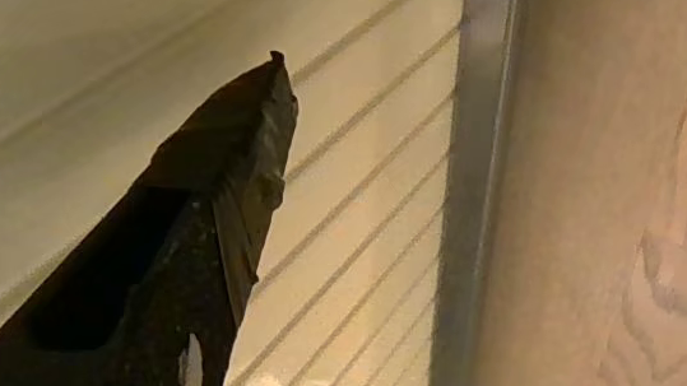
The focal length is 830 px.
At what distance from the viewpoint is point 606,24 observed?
0.462 meters

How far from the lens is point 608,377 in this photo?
0.649 meters

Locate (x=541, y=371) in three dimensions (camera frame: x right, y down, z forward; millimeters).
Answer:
(166, 151, 697)

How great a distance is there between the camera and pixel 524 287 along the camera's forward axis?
0.646 metres

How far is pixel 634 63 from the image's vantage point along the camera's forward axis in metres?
0.466

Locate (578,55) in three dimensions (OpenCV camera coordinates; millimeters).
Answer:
(141, -84, 488)

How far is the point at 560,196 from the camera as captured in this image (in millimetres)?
567

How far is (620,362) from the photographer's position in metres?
0.630

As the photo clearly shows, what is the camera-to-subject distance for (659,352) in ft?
1.965

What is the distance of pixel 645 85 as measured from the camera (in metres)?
0.470

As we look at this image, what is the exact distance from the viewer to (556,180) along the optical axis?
0.559 m

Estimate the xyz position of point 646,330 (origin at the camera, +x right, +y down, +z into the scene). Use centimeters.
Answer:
(22.2, 10.3, 59.2)
